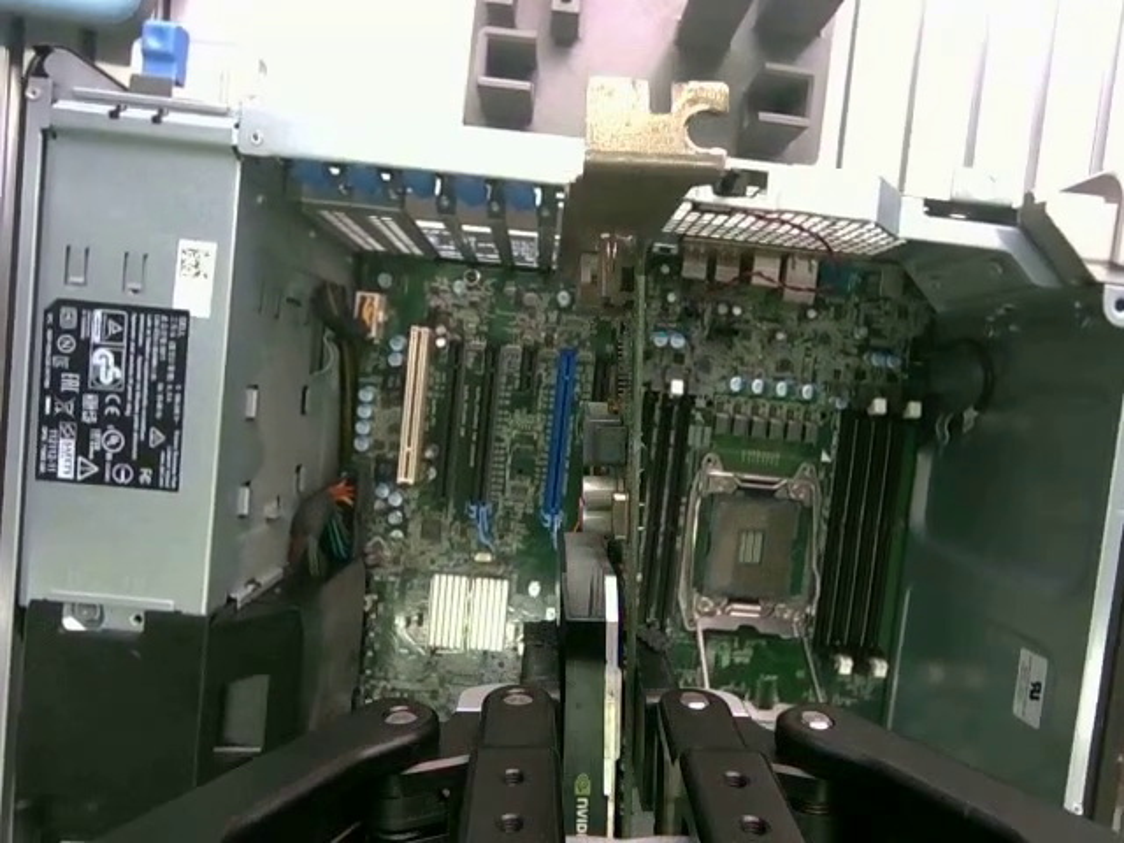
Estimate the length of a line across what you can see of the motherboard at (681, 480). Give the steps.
True size: about 31.3 cm
Edge pixels: (360, 476), (908, 483)
Size in the image = sqrt((908 - 360)^2 + (483 - 476)^2) = 548 px
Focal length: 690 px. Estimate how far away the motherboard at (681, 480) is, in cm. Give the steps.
Distance = focal length * true size / size in the image = 690 * 31.3 / 548 = 39.4 cm
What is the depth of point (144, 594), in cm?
24.6
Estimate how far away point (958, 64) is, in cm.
40.9
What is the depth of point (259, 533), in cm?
29.0
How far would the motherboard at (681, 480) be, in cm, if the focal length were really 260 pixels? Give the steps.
Distance = focal length * true size / size in the image = 260 * 31.3 / 548 = 14.9 cm
